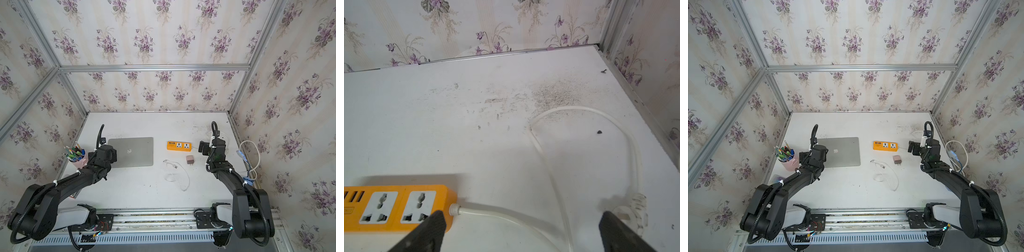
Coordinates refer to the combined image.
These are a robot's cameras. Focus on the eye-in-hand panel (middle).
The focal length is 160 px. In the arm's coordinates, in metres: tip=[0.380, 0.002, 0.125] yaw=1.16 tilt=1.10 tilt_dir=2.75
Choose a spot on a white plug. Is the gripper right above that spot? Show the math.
White plug: pixel (633, 212)
Spot straight below the gripper: (523, 238)
Offset right in the picture ≈ 0.132 m
Offset up in the picture ≈ 0.023 m
Picture right, in the arm's axes = (cos(yaw), sin(yaw)) = (cos(1.16), sin(1.16)) = (0.399, 0.917)
Picture up, in the arm's axes = (-sin(yaw), cos(yaw)) = (-0.917, 0.399)
Move = offset right × picture right + offset up × picture up = 0.132 × (0.399, 0.917) + 0.023 × (-0.917, 0.399) = (0.032, 0.130) m
Target = tip + move = (0.380, 0.002) + (0.032, 0.130) = (0.412, 0.132) m
Distance to move = √(0.032² + 0.130²) = 0.134 m
Lined up (within 0.02 m)? 0.134 ≥ 0.02, so no
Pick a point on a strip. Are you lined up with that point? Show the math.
Strip: pixel (349, 209)
Spot straight below the gripper: (523, 238)
Offset right in the picture ≈ -0.213 m
Offset up in the picture ≈ 0.023 m
Picture right, in the arm's axes = (cos(yaw), sin(yaw)) = (cos(1.16), sin(1.16)) = (0.399, 0.917)
Picture up, in the arm's axes = (-sin(yaw), cos(yaw)) = (-0.917, 0.399)
Move = offset right × picture right + offset up × picture up = -0.213 × (0.399, 0.917) + 0.023 × (-0.917, 0.399) = (-0.106, -0.186) m
Target = tip + move = (0.380, 0.002) + (-0.106, -0.186) = (0.274, -0.184) m
Distance to move = √((-0.106)² + (-0.186)²) = 0.214 m
Lined up (within 0.02 m)? 0.214 ≥ 0.02, so no
